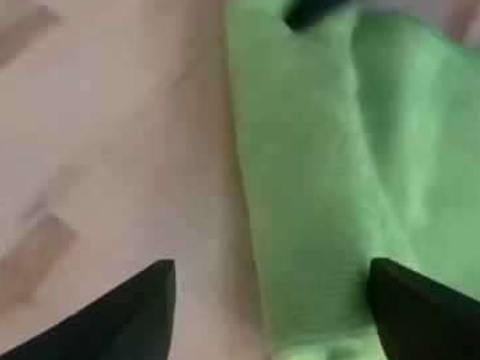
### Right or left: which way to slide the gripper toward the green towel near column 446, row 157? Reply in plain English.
The side of the gripper that the green towel near column 446, row 157 is on is the right.

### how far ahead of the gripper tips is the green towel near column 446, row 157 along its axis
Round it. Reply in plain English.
In the gripper's forward direction, the gap from the tips to the green towel near column 446, row 157 measures 0.08 meters.

